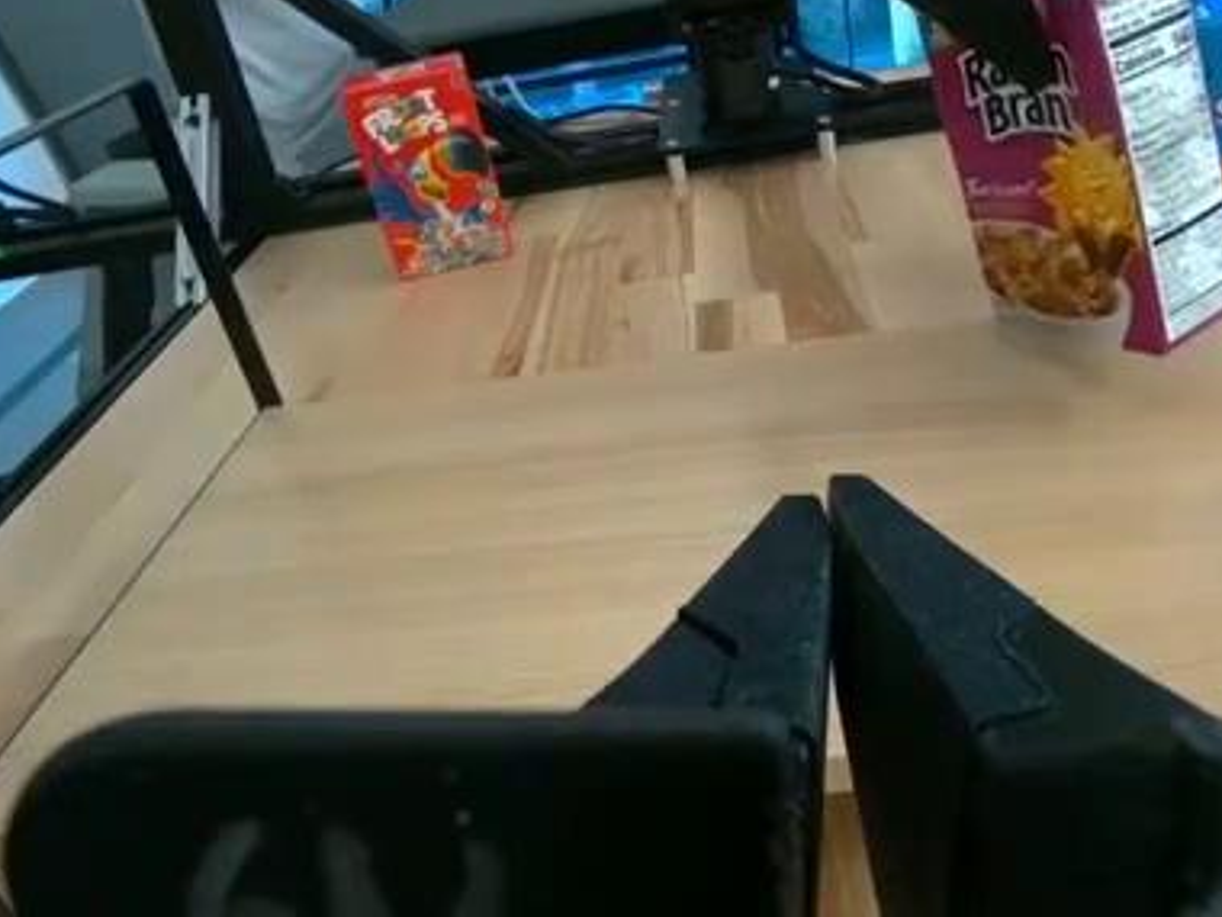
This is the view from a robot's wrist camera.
<question>If one arm comes in from the left edge of the photo and another from the right, which arm is farther from the red cereal box at (410, 107), right or left?</question>
<answer>Right.</answer>
<question>Would cropping away the left half of this picture keep the pink cereal box at (1088, 162) in view?</question>
<answer>Yes.</answer>
<question>Which side of centre, right or left, is the only one the pink cereal box at (1088, 162) is absent from?</question>
<answer>Left.</answer>
